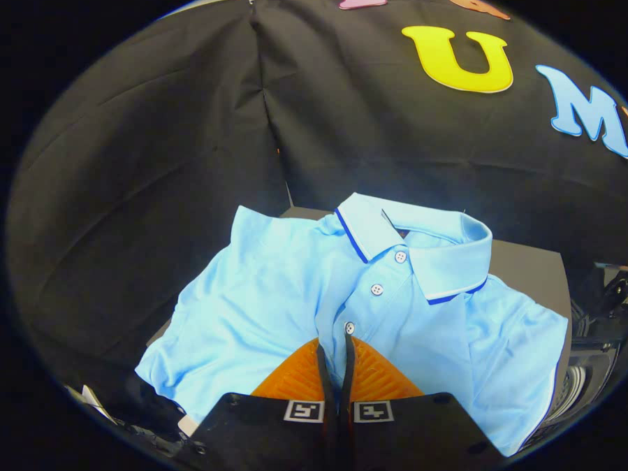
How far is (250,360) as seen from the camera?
13.9 centimetres

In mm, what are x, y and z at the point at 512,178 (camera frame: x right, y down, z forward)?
(560, -207, 455)

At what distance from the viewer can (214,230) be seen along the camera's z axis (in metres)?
0.657

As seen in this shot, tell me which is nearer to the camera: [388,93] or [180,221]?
[388,93]

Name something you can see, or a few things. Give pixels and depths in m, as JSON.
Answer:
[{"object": "small square black-and-white marker", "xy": [304, 411], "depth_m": 0.055}]

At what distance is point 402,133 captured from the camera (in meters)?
0.543

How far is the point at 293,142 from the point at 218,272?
0.528 metres

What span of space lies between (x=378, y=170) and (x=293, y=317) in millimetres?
583

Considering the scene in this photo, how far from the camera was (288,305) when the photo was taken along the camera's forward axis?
0.181m

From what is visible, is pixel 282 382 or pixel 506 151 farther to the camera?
pixel 506 151

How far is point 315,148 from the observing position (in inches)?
24.50

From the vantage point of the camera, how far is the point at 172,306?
648 millimetres

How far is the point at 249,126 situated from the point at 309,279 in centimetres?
58.6

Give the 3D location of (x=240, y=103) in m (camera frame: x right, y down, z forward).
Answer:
(-0.225, -0.439, 0.534)

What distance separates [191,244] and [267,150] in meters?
0.394

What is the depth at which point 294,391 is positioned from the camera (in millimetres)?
74

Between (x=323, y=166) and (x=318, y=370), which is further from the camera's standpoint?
(x=323, y=166)

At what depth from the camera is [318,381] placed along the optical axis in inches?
3.30
